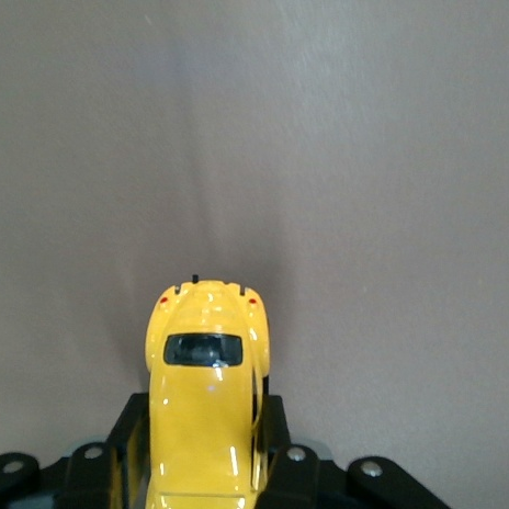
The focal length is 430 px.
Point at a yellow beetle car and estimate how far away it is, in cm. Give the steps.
Pixel: (207, 355)
Endpoints: (149, 400), (261, 400)
Size in pixels = 261 - 149 = 112 px
Real size ≈ 3.9 cm
Depth = focal length × real size / size in pixels = 430 × 3.9 / 112 = 15.0 cm
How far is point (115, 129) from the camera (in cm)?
17.8
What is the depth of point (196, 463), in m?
0.144
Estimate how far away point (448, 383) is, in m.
0.180
